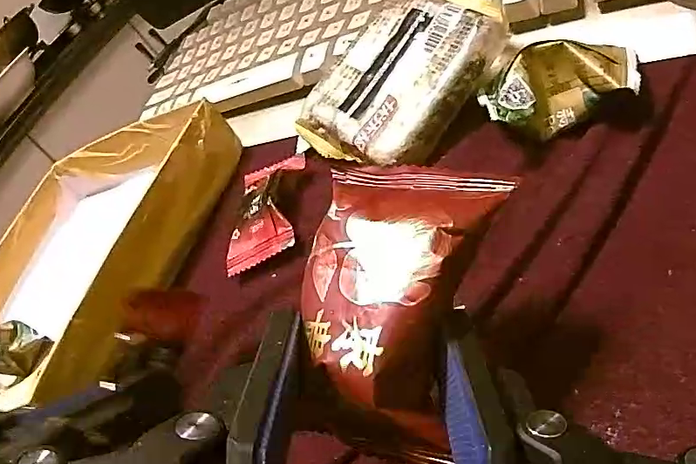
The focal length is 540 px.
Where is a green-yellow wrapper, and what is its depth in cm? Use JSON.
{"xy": [562, 88], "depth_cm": 18.7}
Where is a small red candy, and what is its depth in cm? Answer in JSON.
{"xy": [258, 228], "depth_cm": 23.7}
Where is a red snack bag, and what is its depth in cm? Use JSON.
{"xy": [387, 284], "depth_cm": 10.8}
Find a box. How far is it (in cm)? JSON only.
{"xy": [169, 188], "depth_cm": 27.0}
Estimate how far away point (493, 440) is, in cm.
7.6
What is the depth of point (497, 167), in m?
0.199
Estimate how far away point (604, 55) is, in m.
0.178
